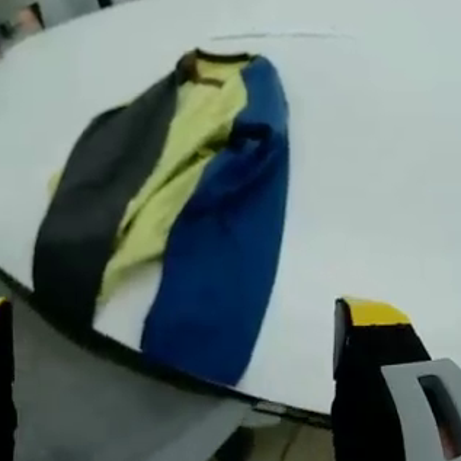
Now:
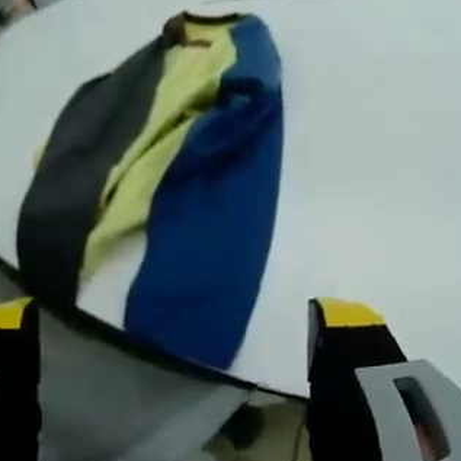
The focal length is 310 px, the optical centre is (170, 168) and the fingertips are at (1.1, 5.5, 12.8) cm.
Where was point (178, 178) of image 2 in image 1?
[193, 215]
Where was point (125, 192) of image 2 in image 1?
[142, 226]
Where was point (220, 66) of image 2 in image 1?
[232, 109]
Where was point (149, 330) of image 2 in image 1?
[164, 352]
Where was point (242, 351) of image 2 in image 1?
[249, 369]
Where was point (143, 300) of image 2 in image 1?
[159, 325]
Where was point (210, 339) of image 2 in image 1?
[219, 359]
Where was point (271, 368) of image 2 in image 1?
[276, 382]
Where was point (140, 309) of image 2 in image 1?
[156, 333]
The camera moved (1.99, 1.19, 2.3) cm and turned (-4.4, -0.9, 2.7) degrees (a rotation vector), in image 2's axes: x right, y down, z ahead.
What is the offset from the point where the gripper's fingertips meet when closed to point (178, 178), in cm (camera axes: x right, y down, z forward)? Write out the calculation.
Same point in image 1: (193, 215)
Lens distortion: small
Corrected for the turn = (193, 215) rotated by (4.4, 0.9, -2.7) degrees = (199, 190)
Parallax in x = 199 - 178 = 21 px
Pixels from centre = 199 - 170 = 29 px
Depth = (focal length × move right - pixels from centre × move ahead) / parallax = (310 × 1.99 - 29 × 2.3) / 21 = (616.9 - 66.7) / 21 = 550.2 / 21 = 26.2 cm
Right of the camera = (x - centre x) × depth / focal length = (178 - 170) × 26.2 / 310 = 0.7 cm
Down from the camera = (y - centre y) × depth / focal length = (178 - 168) × 26.2 / 310 = 0.8 cm
From the fingertips = (right, down, depth) - fingertips = (0.7, 0.8, 26.2) - (1.1, 5.5, 12.8) = (-0.4, -4.7, 13.4) cm
Between the fingers? no
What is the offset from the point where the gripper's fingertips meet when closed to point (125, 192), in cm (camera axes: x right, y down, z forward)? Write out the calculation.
Same point in image 1: (142, 226)
Lens distortion: small
Corrected for the turn = (142, 226) rotated by (4.4, 0.9, -2.7) degrees = (149, 203)
Parallax in x = 149 - 125 = 24 px
Pixels from centre = 149 - 170 = -21 px
Depth = (focal length × move right - pixels from centre × move ahead) / parallax = (310 × 1.99 - (-21) × 2.3) / 24 = (616.9 - (-48.3)) / 24 = 665.2 / 24 = 27.7 cm
Right of the camera = (x - centre x) × depth / focal length = (125 - 170) × 27.7 / 310 = -4.0 cm
Down from the camera = (y - centre y) × depth / focal length = (192 - 168) × 27.7 / 310 = 2.1 cm
From the fingertips = (right, down, depth) - fingertips = (-4.0, 2.1, 27.7) - (1.1, 5.5, 12.8) = (-5.1, -3.4, 14.9) cm
Between the fingers? no
